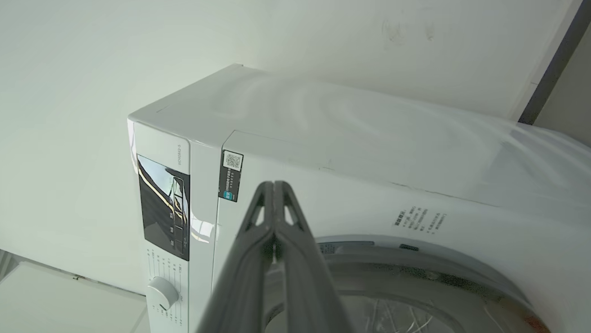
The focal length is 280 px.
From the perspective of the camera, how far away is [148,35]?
87.7cm

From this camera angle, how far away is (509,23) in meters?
0.748

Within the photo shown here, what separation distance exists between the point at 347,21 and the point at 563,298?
723 mm

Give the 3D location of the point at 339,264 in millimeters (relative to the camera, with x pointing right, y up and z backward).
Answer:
(48, -110, -316)

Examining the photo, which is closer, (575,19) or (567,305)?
(567,305)

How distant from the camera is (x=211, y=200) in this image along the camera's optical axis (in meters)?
0.361

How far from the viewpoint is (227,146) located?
0.340m

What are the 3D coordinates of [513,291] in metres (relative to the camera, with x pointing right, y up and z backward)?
(0.262, -0.151, -0.348)

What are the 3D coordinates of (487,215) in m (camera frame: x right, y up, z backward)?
(0.207, -0.053, -0.317)

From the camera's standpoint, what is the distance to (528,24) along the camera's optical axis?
0.744 meters

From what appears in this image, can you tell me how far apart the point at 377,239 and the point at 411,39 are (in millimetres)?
651

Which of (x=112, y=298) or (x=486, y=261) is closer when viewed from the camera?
(x=486, y=261)

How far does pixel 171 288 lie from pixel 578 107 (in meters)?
0.990

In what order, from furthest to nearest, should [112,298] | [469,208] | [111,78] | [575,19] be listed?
[112,298], [111,78], [575,19], [469,208]

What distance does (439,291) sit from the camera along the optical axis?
1.037ft

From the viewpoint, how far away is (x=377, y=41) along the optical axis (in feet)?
2.598

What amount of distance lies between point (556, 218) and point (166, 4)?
1.014 metres

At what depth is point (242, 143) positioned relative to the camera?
35.6 cm

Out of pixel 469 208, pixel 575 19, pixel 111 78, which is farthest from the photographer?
pixel 111 78

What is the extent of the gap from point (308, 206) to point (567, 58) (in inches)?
34.54

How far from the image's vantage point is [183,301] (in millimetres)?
442

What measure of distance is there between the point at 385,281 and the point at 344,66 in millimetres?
660

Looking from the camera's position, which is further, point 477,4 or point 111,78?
point 111,78
